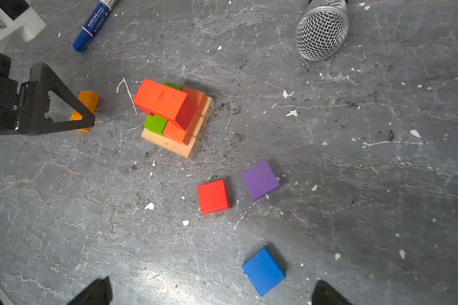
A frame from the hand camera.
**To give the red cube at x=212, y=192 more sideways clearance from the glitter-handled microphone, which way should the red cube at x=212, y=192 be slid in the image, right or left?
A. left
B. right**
A

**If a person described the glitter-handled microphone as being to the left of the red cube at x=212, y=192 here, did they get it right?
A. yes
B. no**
B

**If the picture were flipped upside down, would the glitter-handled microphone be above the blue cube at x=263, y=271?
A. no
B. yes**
A

